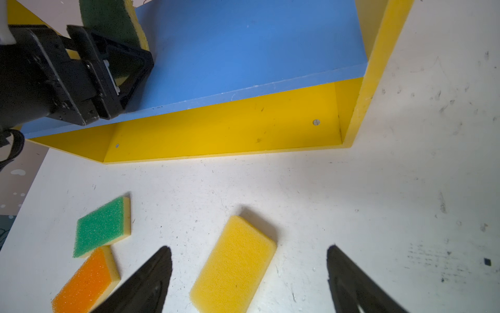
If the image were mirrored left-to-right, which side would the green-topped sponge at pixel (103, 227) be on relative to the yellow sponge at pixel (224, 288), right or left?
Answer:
right
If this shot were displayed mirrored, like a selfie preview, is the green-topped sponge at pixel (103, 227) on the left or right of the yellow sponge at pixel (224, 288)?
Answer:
right
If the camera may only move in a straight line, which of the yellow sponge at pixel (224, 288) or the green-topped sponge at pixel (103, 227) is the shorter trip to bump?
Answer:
the yellow sponge
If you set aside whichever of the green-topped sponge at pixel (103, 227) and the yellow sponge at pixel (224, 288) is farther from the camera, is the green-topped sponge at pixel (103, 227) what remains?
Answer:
no
